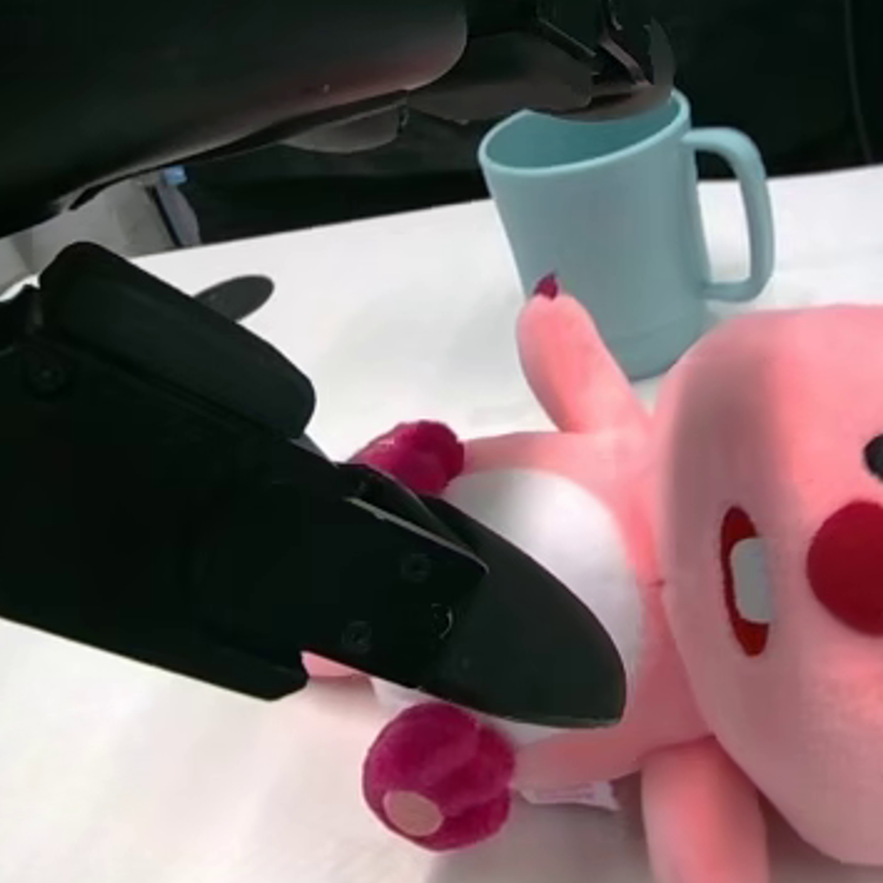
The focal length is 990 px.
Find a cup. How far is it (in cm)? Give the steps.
Position in the image: (609, 225)
Edge pixels: (516, 270), (766, 183)
Size in pixels = √((766 − 516)² + (270 − 183)²) = 265 px
Actual size ≈ 9.5 cm
Depth = focal length × actual size ÷ size in pixels = 990 × 9.5 ÷ 265 = 35.5 cm
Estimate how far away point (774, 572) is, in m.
0.179
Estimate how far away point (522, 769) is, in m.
0.202
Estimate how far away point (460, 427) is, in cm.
39.1
